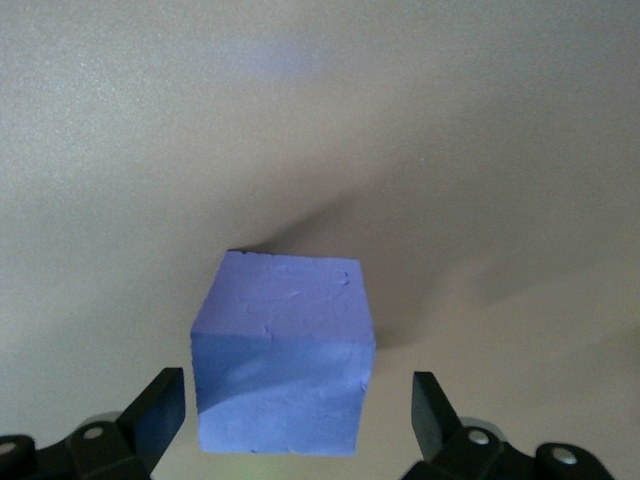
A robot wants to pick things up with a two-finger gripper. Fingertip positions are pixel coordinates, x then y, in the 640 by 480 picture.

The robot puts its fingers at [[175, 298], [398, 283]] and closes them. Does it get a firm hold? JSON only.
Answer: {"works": true}

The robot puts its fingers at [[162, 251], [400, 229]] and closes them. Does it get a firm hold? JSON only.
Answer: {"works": false, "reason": "slips"}

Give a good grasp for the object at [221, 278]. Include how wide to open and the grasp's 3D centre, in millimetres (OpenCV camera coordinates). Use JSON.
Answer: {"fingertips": [[185, 341], [381, 348]], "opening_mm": 83, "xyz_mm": [-16, 43, 165]}

